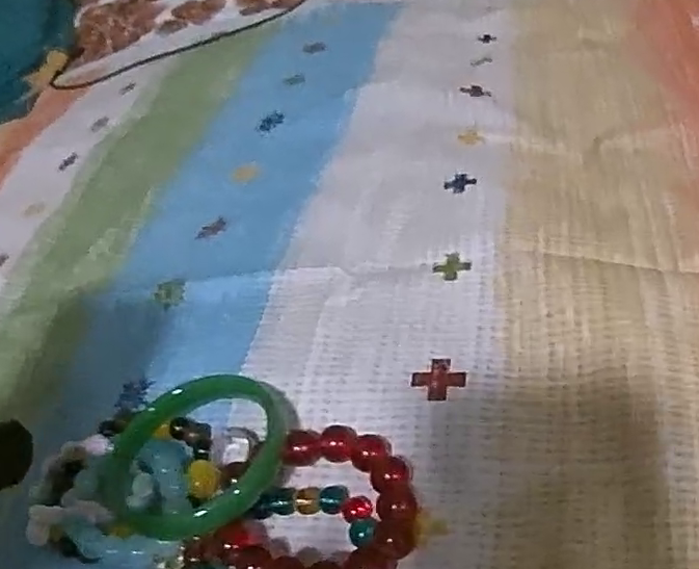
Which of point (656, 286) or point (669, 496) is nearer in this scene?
point (669, 496)

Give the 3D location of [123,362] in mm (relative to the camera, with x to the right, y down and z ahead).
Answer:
(-110, 33, 295)

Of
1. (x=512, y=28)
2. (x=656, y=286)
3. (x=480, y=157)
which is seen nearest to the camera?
(x=656, y=286)

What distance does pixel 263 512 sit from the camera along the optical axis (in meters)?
0.21

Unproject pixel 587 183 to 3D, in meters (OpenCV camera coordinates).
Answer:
(0.113, -0.053, 0.296)

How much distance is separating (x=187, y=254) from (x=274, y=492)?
16.8 cm

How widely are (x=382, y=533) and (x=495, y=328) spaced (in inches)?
3.66

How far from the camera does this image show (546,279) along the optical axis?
9.86 inches

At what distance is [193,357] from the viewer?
0.920 ft

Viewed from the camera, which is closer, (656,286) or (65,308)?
(656,286)

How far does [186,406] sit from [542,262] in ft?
0.52

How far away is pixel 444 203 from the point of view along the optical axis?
30.5cm

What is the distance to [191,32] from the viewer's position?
2.168 ft

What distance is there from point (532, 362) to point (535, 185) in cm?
11.1

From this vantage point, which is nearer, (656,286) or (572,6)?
(656,286)

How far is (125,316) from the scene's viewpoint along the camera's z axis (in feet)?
1.05

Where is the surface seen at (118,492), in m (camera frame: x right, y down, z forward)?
(-0.089, 0.073, 0.221)

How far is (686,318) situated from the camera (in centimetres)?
22.0

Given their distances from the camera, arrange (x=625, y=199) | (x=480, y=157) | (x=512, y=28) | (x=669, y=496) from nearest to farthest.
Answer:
(x=669, y=496)
(x=625, y=199)
(x=480, y=157)
(x=512, y=28)

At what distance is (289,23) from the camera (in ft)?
1.92

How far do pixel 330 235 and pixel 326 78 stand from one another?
0.20m

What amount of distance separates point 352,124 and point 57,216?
0.22 meters

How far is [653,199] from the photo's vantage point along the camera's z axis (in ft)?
0.91
